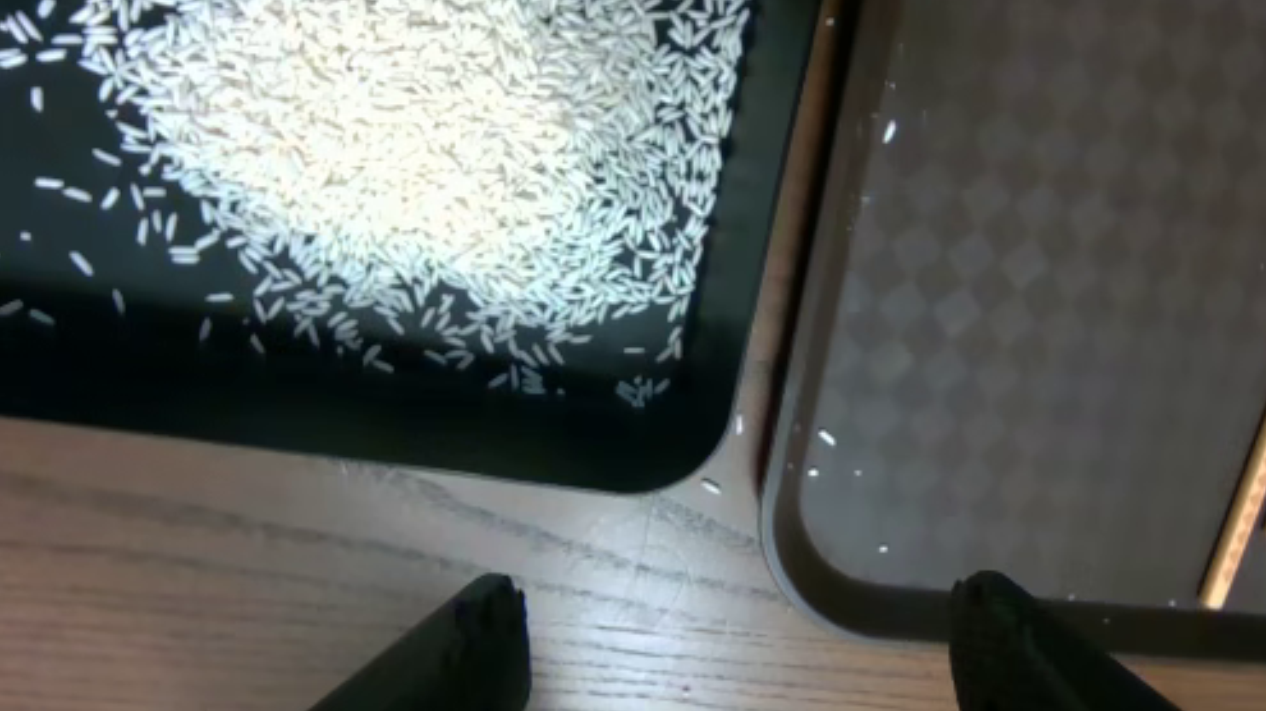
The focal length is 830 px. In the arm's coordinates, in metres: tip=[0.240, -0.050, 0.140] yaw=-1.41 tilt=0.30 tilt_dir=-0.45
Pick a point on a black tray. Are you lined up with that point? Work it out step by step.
Black tray: at (116, 372)
Going straight down, the gripper lands at: (640, 332)
Gap right in the picture: about -0.134 m
Gap up in the picture: about -0.005 m
Picture right, in the arm's axes = (cos(yaw), sin(yaw)) = (cos(-1.41), sin(-1.41)) = (0.160, -0.987)
Picture up, in the arm's axes = (-sin(yaw), cos(yaw)) = (0.987, 0.160)
Move = gap right * picture right + gap up * picture up = -0.134 * (0.160, -0.987) + (-0.005) * (0.987, 0.160) = (-0.026, 0.131) m
New position = tip + move = (0.240, -0.050) + (-0.026, 0.131) = (0.214, 0.081) m
Length of the move = sqrt((-0.026)^2 + 0.131^2) = 0.134 m
Lined up (within 0.02 m)? 0.134 >= 0.02, so no
